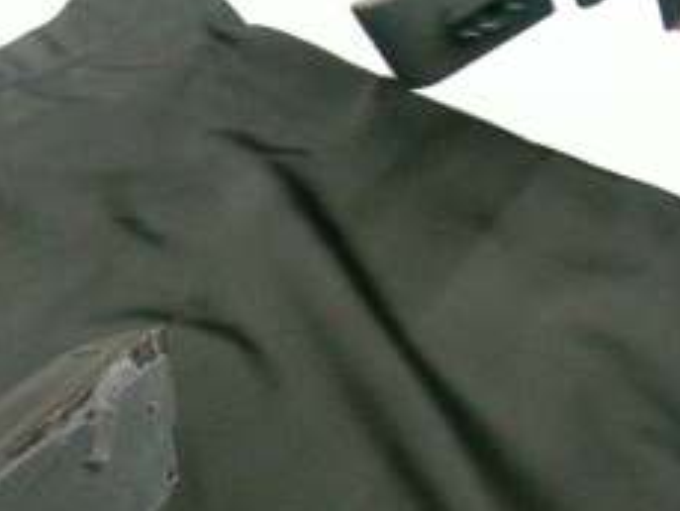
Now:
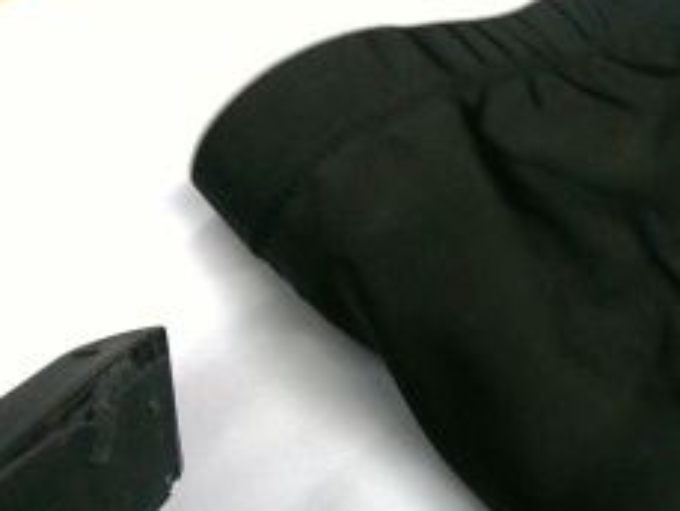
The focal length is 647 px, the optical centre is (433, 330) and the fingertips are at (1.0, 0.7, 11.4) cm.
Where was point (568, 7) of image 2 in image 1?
[52, 33]
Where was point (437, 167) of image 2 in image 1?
out of view
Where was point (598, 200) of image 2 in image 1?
[66, 184]
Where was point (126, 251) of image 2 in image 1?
out of view
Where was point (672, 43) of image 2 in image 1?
[159, 41]
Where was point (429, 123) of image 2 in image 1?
out of view
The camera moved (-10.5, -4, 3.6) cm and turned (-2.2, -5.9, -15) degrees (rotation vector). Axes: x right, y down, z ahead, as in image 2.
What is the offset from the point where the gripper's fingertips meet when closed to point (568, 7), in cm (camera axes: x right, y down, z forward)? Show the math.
Match in image 1: (52, 33)
Lens distortion: small
With the camera's turn undone = (52, 33) rotated by (2.2, 5.9, 15) degrees = (218, -61)
Parallax in x = 218 - 568 = -350 px
Pixels from centre = 218 - 433 = -215 px
Depth = (focal length * move right - pixels from centre * move ahead) / parallax = (647 * (-10.5) - (-215) * 3.6) / (-350) = (-6793.5 - (-774)) / (-350) = -6019.5 / (-350) = 17.2 cm
Right of the camera = (x - centre x) * depth / focal length = (568 - 433) * 17.2 / 647 = 3.6 cm
Down from the camera = (y - centre y) * depth / focal length = (7 - 330) * 17.2 / 647 = -8.6 cm
From the fingertips = (right, down, depth) - fingertips = (3.6, -8.6, 17.2) - (1.0, 0.7, 11.4) = (2.6, -9.3, 5.8) cm
Is that point where the fingertips would close? no
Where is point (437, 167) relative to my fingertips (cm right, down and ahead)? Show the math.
Match in image 1: out of view, so can't triangulate
Depth ≈ 13.7 cm
Right of the camera = (x - centre x) * depth / focal length = (437 - 433) * 13.7 / 647 = 0.1 cm
Down from the camera = (y - centre y) * depth / focal length = (167 - 330) * 13.7 / 647 = -3.5 cm
From the fingertips = (right, down, depth) - fingertips = (0.1, -3.5, 13.7) - (1.0, 0.7, 11.4) = (-0.9, -4.2, 2.3) cm
Is that point where the fingertips would close? no
